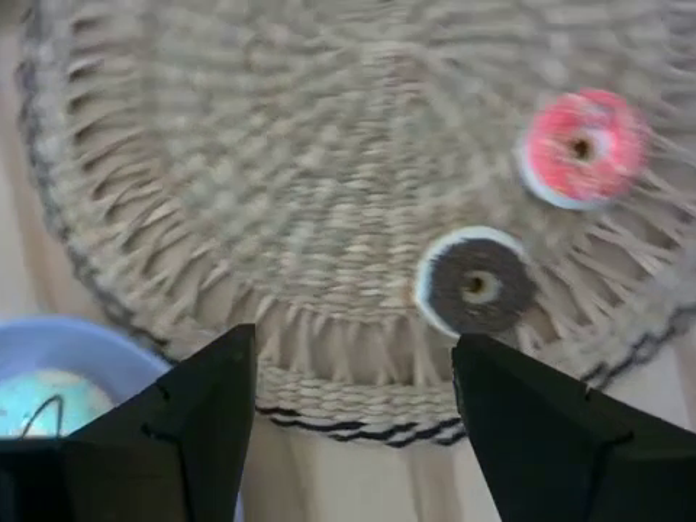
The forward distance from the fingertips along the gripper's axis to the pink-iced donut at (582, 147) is 10.1cm.
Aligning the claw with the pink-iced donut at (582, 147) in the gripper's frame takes 9.9cm right and 3.5cm up.
